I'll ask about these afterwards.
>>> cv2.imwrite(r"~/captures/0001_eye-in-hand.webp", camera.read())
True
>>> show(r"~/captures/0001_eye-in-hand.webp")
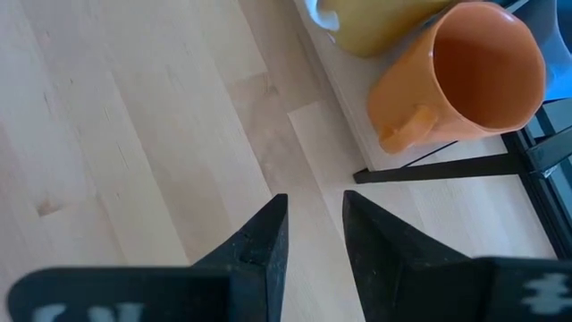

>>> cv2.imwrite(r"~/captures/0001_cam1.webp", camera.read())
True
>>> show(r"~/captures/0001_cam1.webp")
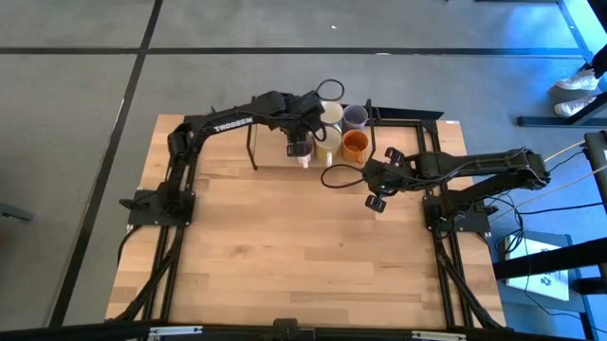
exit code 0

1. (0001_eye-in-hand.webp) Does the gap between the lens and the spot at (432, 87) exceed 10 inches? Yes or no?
No.
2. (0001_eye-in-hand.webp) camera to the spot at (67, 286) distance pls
About 1.3 inches.
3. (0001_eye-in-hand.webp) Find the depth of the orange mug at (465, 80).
About 9.1 inches.
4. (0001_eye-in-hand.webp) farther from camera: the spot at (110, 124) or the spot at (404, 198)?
The spot at (404, 198).
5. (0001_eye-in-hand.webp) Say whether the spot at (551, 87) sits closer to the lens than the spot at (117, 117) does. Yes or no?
Yes.
